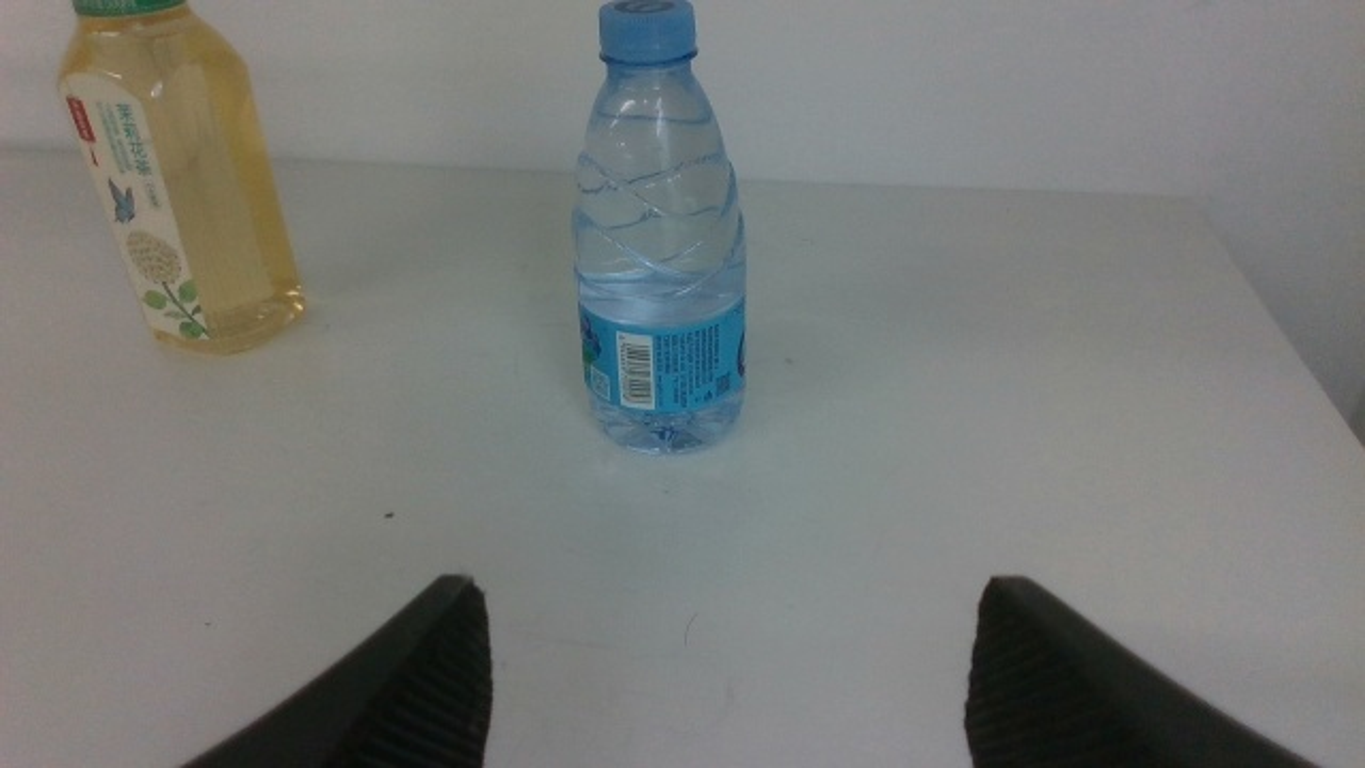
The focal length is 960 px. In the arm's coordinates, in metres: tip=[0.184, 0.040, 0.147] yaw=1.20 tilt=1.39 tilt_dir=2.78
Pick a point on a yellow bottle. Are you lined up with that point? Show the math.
Yellow bottle: pixel (184, 193)
Going straight down, the gripper lands: below the image
Gap right in the image ≈ -0.221 m
Gap up in the image ≈ 0.310 m
Image right, in the arm's axes = (cos(yaw), sin(yaw)) = (cos(1.20), sin(1.20)) = (0.362, 0.932)
Image up, in the arm's axes = (-sin(yaw), cos(yaw)) = (-0.932, 0.362)
Move = gap right × image right + gap up × image up = -0.221 × (0.362, 0.932) + 0.310 × (-0.932, 0.362) = (-0.369, -0.094) m
Goal = tip + move = (0.184, 0.040) + (-0.369, -0.094) = (-0.185, -0.054) m
Length of the move = √((-0.369)² + (-0.094)²) = 0.381 m
Lined up (within 0.02 m)? 0.381 ≥ 0.02, so no
